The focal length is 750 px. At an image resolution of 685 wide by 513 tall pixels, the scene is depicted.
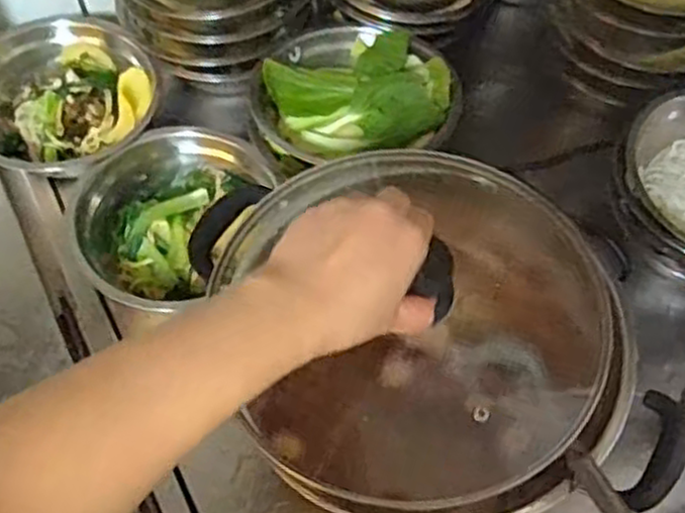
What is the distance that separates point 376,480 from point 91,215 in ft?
1.207

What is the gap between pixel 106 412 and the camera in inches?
10.90

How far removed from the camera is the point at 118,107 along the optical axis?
2.545 ft

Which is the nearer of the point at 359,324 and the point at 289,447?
the point at 359,324

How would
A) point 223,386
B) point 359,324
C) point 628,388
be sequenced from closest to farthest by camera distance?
point 223,386, point 359,324, point 628,388

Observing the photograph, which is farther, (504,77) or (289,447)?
(504,77)

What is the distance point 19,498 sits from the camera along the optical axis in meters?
0.253

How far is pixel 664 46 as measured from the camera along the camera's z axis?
0.759 meters

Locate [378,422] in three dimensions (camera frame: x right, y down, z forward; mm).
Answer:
(25, 118, 515)

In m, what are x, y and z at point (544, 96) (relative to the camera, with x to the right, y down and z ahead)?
(0.216, -0.167, 0.812)

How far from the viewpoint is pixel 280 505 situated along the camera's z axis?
0.605m

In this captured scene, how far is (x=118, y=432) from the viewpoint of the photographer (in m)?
0.280

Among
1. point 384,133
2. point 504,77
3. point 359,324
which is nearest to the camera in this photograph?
point 359,324

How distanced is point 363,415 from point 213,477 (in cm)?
16.6

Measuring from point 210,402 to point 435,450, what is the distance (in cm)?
24.6

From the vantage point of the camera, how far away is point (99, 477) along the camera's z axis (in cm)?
27.6

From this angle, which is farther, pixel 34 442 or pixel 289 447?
pixel 289 447

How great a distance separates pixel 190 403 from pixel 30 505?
0.071 m

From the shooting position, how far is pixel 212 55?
782 mm

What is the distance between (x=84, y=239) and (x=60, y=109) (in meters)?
0.154

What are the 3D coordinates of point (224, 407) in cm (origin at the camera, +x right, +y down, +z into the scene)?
(-5.0, 6.6, 31.7)

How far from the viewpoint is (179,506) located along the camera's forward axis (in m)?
0.580

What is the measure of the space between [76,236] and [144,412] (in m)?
0.443
